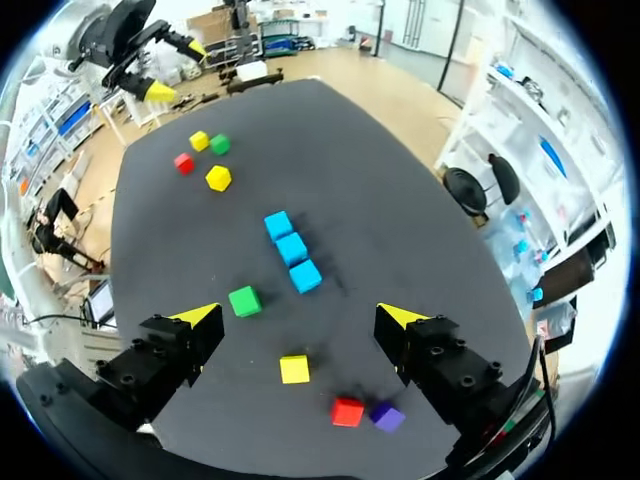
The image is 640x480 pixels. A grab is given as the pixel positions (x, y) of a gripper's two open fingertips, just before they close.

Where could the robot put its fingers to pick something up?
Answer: [[175, 173], [196, 159]]

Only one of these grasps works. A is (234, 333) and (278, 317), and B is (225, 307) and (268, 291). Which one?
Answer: B

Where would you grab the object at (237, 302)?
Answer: [[230, 310], [266, 296]]

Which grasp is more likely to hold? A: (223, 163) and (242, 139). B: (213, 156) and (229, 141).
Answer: B

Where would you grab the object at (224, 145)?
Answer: [[210, 160], [230, 137]]

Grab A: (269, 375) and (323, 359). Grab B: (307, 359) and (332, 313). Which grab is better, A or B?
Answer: A

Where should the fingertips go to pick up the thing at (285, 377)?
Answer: [[274, 367], [317, 365]]

